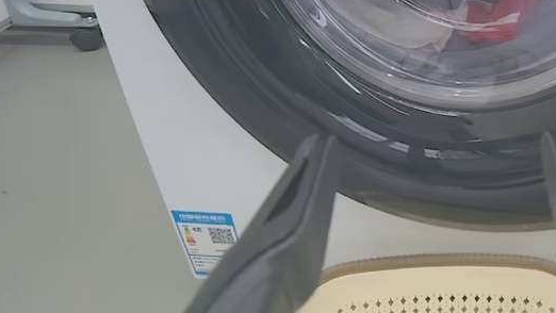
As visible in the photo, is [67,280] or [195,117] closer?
[195,117]

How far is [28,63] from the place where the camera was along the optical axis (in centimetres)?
122.7

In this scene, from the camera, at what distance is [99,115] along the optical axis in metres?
1.033

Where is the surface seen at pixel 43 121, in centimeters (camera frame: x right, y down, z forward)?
(-39.0, -6.4, 104.1)

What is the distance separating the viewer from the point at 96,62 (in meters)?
1.190

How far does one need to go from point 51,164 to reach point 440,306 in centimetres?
67.1

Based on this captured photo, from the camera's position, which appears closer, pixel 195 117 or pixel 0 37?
pixel 195 117

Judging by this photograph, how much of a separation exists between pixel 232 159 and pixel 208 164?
1.08 inches

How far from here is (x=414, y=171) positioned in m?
0.393

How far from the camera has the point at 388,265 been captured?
49.7 cm

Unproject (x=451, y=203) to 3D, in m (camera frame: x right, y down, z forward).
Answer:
(0.130, 0.038, 0.385)

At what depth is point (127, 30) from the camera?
0.471m

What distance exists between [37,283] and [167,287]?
0.163m

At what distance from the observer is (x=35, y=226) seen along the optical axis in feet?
2.728

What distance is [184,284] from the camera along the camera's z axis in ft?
2.297

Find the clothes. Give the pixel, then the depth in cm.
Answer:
[511,7], 34.1 cm

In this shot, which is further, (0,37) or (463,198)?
(0,37)

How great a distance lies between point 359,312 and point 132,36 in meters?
0.321
